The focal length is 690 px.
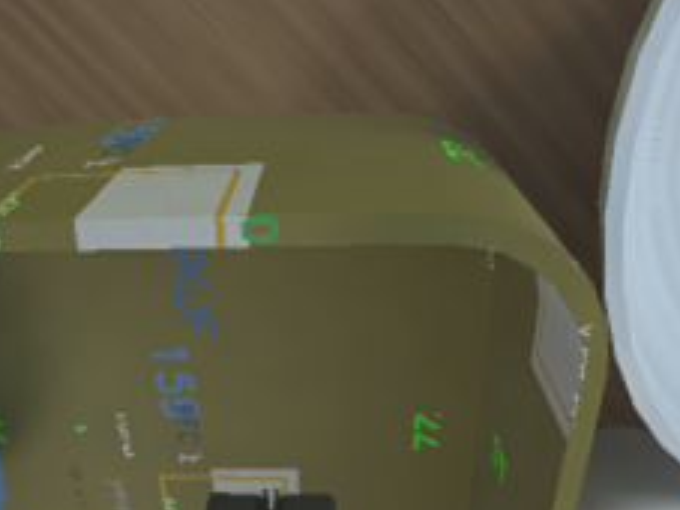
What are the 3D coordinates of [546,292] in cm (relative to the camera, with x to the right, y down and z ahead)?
(2.9, 0.5, 9.3)

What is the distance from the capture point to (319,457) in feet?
0.48

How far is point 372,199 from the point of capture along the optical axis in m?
0.08

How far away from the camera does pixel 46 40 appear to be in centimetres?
11.2

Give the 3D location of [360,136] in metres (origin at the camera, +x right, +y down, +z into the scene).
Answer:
(0.003, -0.018, 0.103)

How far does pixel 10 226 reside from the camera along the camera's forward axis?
0.236ft

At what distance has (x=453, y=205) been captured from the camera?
0.07 m

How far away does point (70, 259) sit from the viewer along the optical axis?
0.13 m

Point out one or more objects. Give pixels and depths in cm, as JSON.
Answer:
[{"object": "bin", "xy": [157, 421], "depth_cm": 14.2}]

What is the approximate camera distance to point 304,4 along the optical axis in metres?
0.11

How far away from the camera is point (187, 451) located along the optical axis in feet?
0.47
